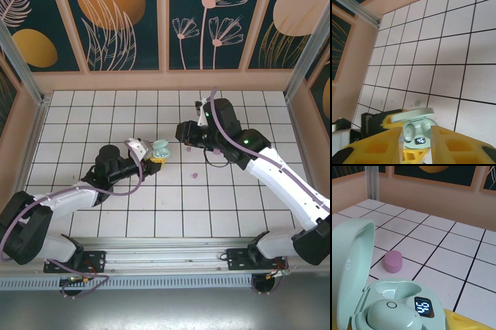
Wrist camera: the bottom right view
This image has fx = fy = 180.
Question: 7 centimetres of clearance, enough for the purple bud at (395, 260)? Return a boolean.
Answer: true

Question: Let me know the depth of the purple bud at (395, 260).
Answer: The purple bud at (395, 260) sits about 0.394 metres away.

